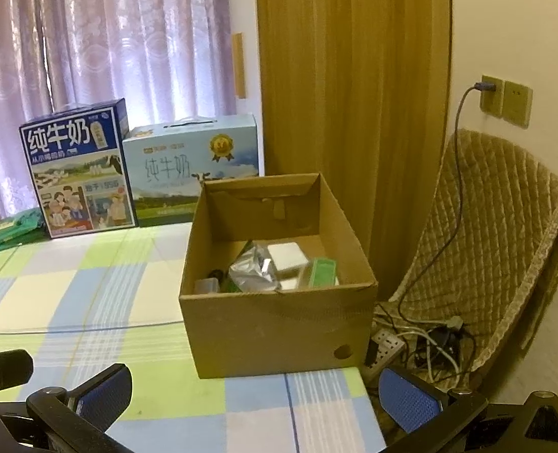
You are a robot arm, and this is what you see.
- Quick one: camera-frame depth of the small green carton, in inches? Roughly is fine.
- 19 in
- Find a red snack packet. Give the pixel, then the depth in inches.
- Red snack packet not visible
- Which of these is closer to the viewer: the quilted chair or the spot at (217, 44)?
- The quilted chair
